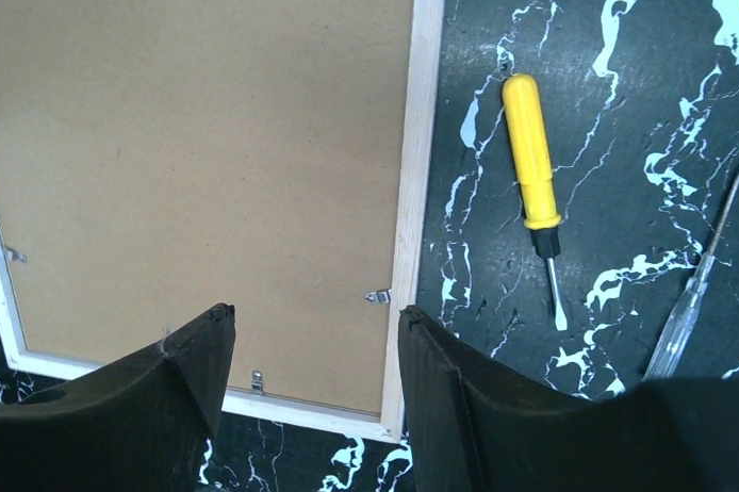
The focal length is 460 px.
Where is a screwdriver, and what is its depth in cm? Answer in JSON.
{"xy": [520, 88], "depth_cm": 23.4}
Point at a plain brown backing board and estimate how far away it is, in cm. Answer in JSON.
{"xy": [191, 121], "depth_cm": 28.7}
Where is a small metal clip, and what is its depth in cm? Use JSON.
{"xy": [256, 372], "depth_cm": 34.2}
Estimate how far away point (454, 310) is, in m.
0.299
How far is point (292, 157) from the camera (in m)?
0.279
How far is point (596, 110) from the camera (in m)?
0.242
